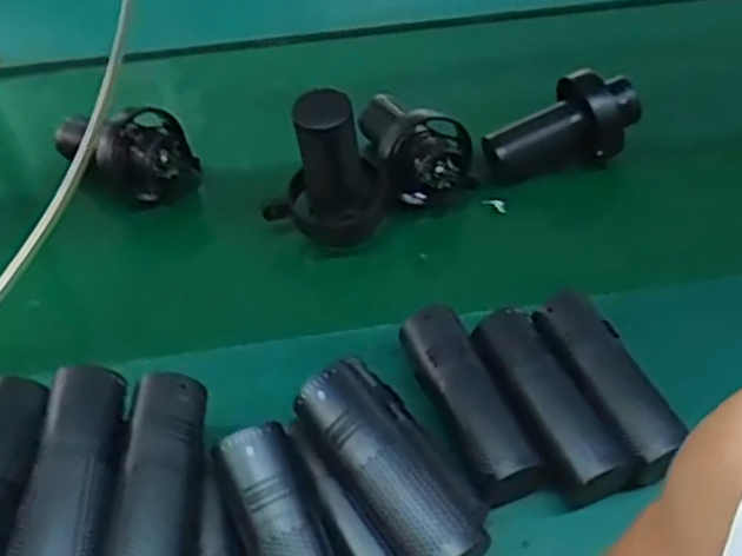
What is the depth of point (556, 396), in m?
0.61
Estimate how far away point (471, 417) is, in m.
0.61
